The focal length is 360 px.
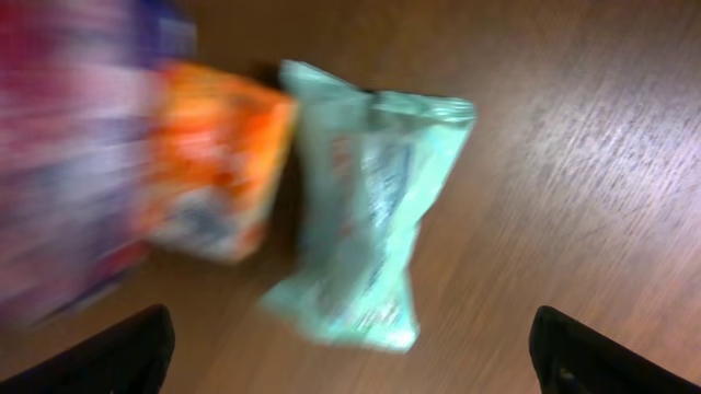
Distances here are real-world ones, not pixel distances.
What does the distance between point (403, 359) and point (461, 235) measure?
82 mm

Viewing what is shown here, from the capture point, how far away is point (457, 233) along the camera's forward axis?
0.623 ft

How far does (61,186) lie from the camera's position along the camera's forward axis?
0.382ft

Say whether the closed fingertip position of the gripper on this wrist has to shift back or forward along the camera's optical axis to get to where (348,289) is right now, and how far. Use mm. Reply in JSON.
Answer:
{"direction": "forward", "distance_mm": 59}

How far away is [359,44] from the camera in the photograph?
0.533 feet

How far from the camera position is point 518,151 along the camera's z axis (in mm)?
181

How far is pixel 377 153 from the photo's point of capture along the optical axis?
0.144 meters

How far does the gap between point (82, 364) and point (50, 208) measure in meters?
0.077

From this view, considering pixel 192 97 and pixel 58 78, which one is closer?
pixel 58 78

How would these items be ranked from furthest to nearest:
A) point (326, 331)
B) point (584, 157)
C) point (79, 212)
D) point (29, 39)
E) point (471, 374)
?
point (471, 374) > point (584, 157) > point (326, 331) > point (79, 212) > point (29, 39)

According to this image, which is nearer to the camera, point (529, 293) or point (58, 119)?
point (58, 119)

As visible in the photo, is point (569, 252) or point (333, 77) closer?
point (333, 77)

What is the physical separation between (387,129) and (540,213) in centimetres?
10.5

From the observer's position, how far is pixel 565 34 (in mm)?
168

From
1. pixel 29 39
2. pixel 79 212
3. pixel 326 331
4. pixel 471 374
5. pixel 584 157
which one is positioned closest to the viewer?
pixel 29 39

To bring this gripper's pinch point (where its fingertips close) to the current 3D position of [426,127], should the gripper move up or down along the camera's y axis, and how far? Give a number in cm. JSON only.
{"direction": "up", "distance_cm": 6.4}

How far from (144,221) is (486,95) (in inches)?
6.52

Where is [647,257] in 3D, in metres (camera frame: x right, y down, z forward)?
(0.173, 0.036, 0.203)

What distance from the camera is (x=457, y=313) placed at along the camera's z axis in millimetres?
203

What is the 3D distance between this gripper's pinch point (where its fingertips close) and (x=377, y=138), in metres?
0.077

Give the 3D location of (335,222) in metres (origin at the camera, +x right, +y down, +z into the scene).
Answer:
(-0.005, 0.012, 0.156)

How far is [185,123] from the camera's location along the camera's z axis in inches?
5.54

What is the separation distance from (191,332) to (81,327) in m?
0.057

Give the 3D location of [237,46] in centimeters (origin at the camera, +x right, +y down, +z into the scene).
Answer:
(-5.0, -6.7, 15.9)

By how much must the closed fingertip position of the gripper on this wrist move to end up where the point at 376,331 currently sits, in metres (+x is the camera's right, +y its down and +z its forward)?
(0.014, 0.029, 0.072)

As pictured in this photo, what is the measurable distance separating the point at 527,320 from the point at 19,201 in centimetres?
24.1

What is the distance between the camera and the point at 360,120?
0.149 m
